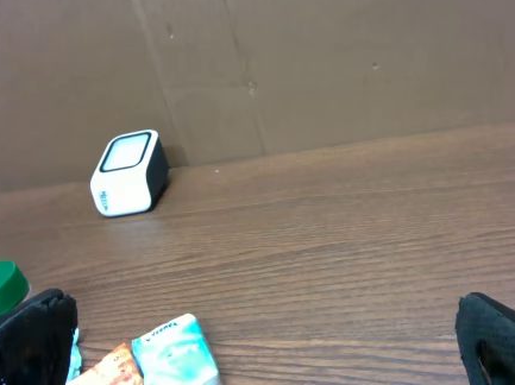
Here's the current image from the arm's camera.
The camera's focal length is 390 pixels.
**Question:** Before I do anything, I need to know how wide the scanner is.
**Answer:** From the image, the width of the scanner is estimated at 0.120 metres.

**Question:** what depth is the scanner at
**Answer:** The scanner sits 0.552 metres from the camera.

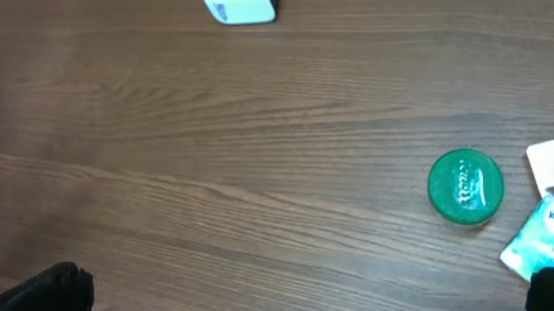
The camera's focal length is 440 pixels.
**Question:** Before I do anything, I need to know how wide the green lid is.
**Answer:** From the image, the width of the green lid is estimated at 0.064 metres.

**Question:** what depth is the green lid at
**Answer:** The green lid sits 0.387 metres from the camera.

